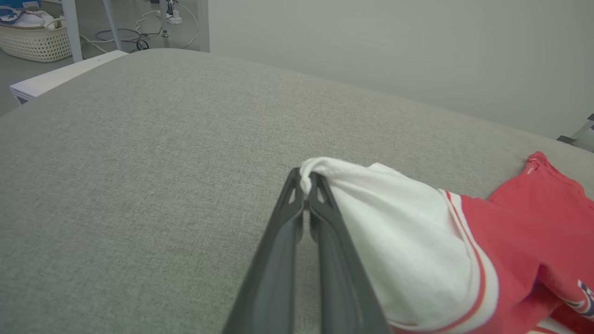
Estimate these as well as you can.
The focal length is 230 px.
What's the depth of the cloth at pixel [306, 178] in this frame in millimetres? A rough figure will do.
Depth: 92 millimetres.
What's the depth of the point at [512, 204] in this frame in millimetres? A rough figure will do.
Depth: 237 millimetres.
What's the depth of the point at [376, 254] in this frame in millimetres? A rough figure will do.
Depth: 101 millimetres.
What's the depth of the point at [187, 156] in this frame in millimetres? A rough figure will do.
Depth: 210 millimetres.
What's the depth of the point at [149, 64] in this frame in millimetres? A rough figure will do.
Depth: 339 millimetres.
